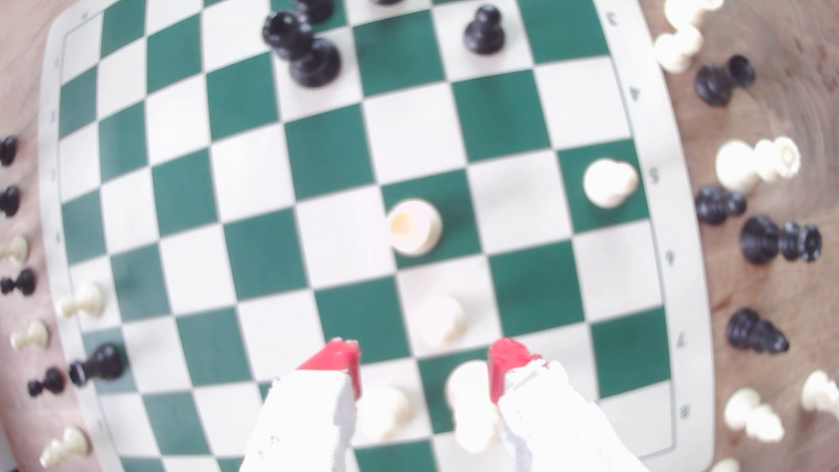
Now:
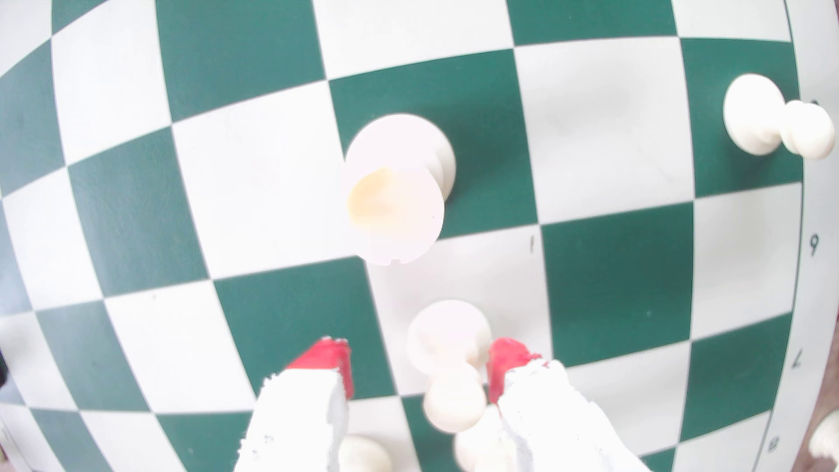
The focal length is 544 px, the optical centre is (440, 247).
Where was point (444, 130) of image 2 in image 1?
[435, 208]
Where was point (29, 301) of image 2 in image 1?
[170, 309]
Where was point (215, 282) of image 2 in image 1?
[314, 290]
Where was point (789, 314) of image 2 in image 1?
[662, 305]
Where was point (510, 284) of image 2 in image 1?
[472, 287]
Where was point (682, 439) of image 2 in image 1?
[601, 397]
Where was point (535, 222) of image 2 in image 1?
[483, 252]
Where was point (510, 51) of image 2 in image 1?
[465, 169]
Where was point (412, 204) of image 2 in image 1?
[418, 225]
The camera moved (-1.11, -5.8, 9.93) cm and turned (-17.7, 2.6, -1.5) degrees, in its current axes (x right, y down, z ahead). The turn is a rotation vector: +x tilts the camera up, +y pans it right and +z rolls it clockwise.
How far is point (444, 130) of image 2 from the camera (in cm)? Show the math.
Same point in image 1: (435, 208)
Lens distortion: small
Without the rotation = (435, 208) rotated by (17.7, -2.6, 1.5) degrees = (412, 29)
Shift in y = 29 − 130 = -101 px
Pixels from centre = 29 − 247 = -218 px
Depth = (focal length × move down − pixels from centre × move ahead) / shift = (544 × (-5.8) − (-218) × 9.93) / (-101) = (-3155.2 − (-2164.74)) / (-101) = -990.46 / (-101) = 9.8 cm
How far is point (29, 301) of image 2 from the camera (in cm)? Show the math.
Same point in image 1: (170, 309)
Lens distortion: too large to triangulate
Estimated depth ≈ 11.3 cm
